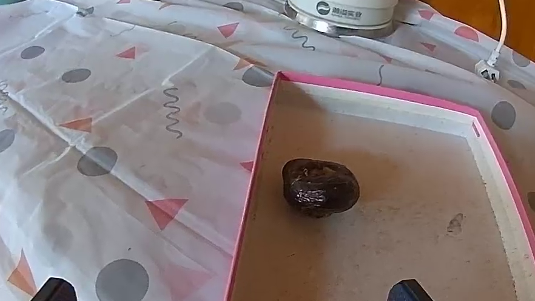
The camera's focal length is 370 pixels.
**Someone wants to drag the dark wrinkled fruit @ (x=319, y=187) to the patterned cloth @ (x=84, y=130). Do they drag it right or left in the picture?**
Left.

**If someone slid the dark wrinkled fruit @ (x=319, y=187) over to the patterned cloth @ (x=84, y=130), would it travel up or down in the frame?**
Up.

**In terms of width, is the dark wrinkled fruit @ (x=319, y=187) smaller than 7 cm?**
Yes.

